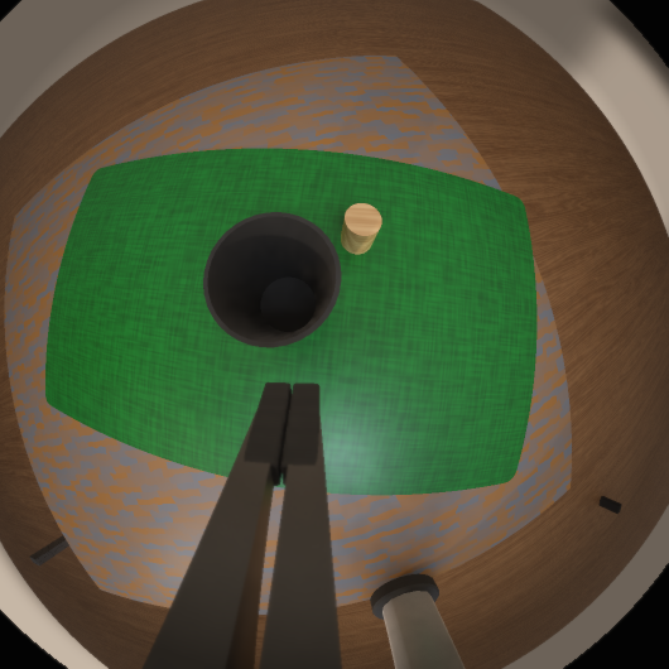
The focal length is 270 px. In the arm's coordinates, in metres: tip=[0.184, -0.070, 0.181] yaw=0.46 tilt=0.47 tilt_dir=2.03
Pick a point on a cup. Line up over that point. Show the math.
Cup: pixel (272, 279)
Going straight down, the gripper lands at: (306, 368)
Error right in the picture ~ -0.034 m
Error up in the picture ~ 0.082 m
Picture right, in the arm's axes = (cos(yaw), sin(yaw)) = (cos(0.46), sin(0.46)) = (0.896, 0.444)
Picture up, in the arm's axes = (-sin(yaw), cos(yaw)) = (-0.444, 0.896)
Move = error right * picture right + error up * picture up = -0.034 * (0.896, 0.444) + 0.082 * (-0.444, 0.896) = (-0.067, 0.058) m
Goal = tip + move = (0.184, -0.070) + (-0.067, 0.058) = (0.117, -0.012) m
Distance to move = sqrt((-0.067)**2 + 0.058**2) = 0.089 m
Lined up to begin with (within 0.02 m)? 0.089 >= 0.02, so no
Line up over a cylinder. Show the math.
Cylinder: pixel (360, 227)
Going straight down, the gripper lands at: (306, 368)
Error right in the picture ~ 0.043 m
Error up in the picture ~ 0.119 m
Picture right, in the arm's axes = (cos(yaw), sin(yaw)) = (cos(0.46), sin(0.46)) = (0.896, 0.444)
Picture up, in the arm's axes = (-sin(yaw), cos(yaw)) = (-0.444, 0.896)
Move = error right * picture right + error up * picture up = 0.043 * (0.896, 0.444) + 0.119 * (-0.444, 0.896) = (-0.014, 0.126) m
Goal = tip + move = (0.184, -0.070) + (-0.014, 0.126) = (0.170, 0.056) m
Distance to move = sqrt((-0.014)**2 + 0.126**2) = 0.127 m
Lined up to begin with (within 0.02 m)? 0.127 >= 0.02, so no
